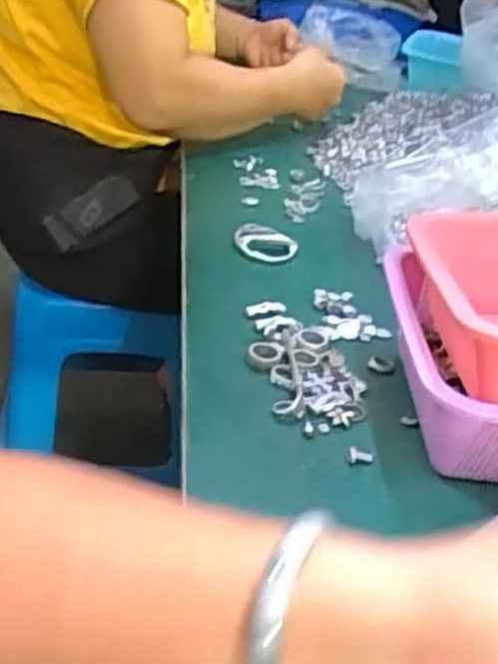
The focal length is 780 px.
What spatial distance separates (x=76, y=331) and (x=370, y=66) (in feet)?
2.09

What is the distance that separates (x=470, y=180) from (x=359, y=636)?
61.4 cm

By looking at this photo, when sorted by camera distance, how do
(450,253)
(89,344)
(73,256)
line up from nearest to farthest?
(450,253) → (73,256) → (89,344)

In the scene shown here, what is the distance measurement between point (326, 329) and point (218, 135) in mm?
381

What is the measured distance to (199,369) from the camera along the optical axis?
0.59 meters

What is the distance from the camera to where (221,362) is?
60.2 centimetres

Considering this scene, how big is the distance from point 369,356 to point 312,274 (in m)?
0.13

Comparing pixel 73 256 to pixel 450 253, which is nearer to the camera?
pixel 450 253

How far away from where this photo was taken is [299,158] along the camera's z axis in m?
0.99

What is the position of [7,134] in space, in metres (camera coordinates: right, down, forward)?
(-0.296, -0.236, 1.010)

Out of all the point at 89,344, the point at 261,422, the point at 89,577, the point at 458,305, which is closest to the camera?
the point at 89,577

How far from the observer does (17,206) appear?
997 mm

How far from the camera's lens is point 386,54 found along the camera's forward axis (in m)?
1.34

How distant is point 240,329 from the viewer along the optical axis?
63.9 cm

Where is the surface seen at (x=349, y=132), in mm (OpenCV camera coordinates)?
(135, -259, 1088)

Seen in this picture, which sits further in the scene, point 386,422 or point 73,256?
point 73,256

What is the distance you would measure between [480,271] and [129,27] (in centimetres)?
47.3

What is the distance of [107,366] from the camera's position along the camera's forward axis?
1173 mm

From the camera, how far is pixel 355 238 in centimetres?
82.7

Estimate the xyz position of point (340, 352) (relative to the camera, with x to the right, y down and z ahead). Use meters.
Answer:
(0.074, 0.019, 0.627)

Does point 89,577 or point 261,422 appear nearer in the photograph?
point 89,577

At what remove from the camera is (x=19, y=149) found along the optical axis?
100.6cm

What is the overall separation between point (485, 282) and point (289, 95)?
492 mm
